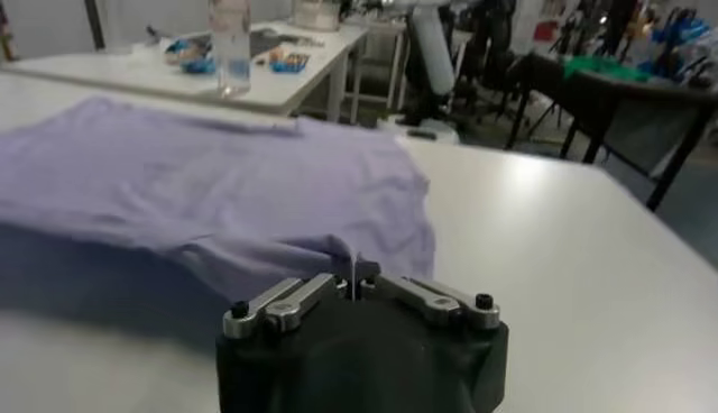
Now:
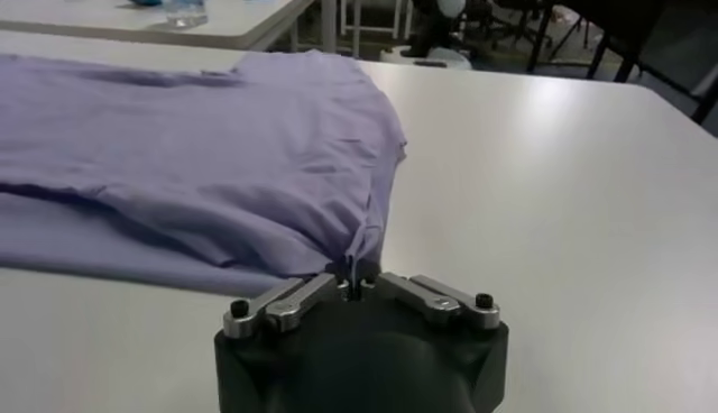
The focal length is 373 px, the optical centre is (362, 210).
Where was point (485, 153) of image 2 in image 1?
[478, 209]
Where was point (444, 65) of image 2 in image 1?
[435, 137]
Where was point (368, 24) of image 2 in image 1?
[365, 92]
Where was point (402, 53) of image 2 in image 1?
[396, 121]
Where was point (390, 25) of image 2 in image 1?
[385, 95]
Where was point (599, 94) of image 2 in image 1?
[568, 172]
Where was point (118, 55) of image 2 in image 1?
[187, 114]
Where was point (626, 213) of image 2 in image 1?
[578, 256]
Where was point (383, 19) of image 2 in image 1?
[378, 90]
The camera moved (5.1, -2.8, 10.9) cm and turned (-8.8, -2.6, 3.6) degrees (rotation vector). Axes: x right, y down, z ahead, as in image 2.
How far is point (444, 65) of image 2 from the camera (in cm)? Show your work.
Match in image 1: (435, 137)
Lens distortion: small
Without the rotation = (435, 137) rotated by (8.8, 2.6, -3.6) degrees = (450, 69)
Shift in x = 450 - 444 = 6 px, too small to triangulate
Depth by eye: about 209.1 cm
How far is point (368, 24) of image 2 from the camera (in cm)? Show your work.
Match in image 1: (365, 92)
Lens distortion: small
Without the rotation = (365, 92) rotated by (8.8, 2.6, -3.6) degrees = (373, 25)
Shift in x = 373 - 368 = 5 px, too small to triangulate
Depth by eye: about 361.6 cm
